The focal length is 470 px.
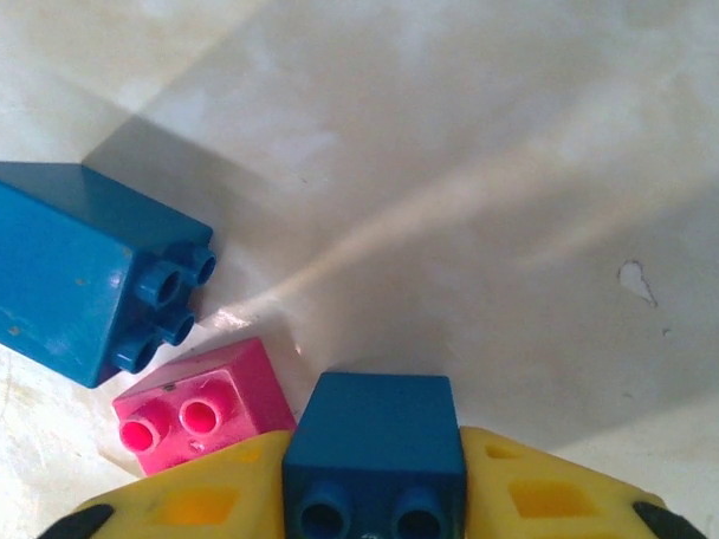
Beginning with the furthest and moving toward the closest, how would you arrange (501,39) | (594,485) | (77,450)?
(77,450) > (501,39) > (594,485)

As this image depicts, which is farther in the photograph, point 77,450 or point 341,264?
point 77,450

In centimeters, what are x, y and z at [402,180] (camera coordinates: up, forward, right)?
(2.0, 10.5, 1.0)

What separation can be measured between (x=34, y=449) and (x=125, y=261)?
3.58 inches

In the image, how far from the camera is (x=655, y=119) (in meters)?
0.095

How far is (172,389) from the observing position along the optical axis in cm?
10.3

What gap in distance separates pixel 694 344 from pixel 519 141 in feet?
0.200

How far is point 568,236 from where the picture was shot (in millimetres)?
102

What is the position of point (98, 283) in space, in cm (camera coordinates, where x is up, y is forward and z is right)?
(-0.3, 8.6, -4.8)

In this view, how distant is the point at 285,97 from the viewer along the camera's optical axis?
0.105 meters

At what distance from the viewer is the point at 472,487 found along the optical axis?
0.072 meters

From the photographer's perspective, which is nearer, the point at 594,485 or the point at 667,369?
the point at 594,485

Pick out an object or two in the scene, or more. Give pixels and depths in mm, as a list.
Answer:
- blue brick (370,440): 83 mm
- pink brick (198,407): 100 mm

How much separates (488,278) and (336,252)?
0.036 m

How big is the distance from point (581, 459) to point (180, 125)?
126 mm

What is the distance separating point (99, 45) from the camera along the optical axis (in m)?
0.109

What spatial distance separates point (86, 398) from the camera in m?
0.129

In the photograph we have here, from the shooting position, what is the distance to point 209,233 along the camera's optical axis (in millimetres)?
113
